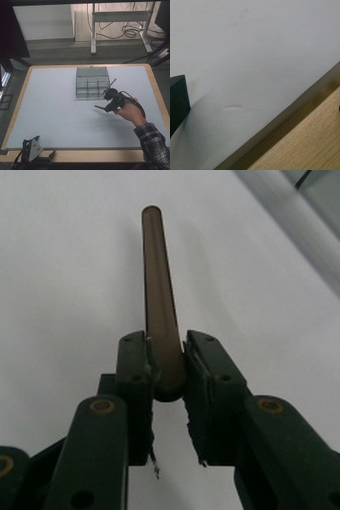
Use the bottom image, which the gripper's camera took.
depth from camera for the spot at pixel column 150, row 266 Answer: 11.7cm
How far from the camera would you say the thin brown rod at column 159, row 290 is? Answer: 11.0cm
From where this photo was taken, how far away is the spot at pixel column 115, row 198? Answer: 15.5cm
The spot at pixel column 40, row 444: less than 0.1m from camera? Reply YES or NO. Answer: NO
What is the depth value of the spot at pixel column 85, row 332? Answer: 15.1cm
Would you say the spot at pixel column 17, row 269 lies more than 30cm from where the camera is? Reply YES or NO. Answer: NO
